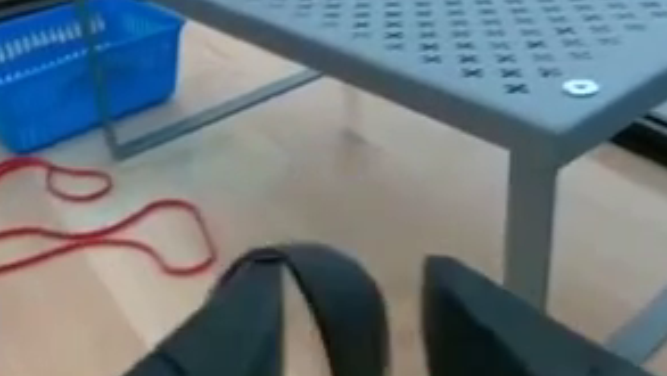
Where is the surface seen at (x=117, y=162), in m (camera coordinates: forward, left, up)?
(0.461, 0.139, 0.016)

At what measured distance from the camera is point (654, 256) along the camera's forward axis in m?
0.368

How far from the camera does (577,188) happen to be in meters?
0.420

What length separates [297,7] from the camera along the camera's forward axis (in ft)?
0.929

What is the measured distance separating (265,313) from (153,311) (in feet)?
0.901

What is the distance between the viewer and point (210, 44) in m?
0.631

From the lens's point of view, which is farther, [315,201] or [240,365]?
[315,201]

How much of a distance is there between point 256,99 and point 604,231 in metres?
0.256

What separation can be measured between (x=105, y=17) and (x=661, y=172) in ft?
1.370

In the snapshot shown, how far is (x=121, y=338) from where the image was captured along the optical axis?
32.7cm

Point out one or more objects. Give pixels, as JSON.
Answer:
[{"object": "dark band", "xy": [342, 327]}]

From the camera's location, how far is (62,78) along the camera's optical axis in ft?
1.517

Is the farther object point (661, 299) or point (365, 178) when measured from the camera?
point (365, 178)

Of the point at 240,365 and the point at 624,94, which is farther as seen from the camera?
the point at 624,94

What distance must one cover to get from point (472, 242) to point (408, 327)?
7.1 centimetres

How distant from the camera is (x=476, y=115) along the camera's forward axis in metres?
0.214

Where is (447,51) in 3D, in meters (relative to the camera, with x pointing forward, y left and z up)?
(0.240, -0.036, 0.044)

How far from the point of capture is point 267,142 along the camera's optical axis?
0.478 metres
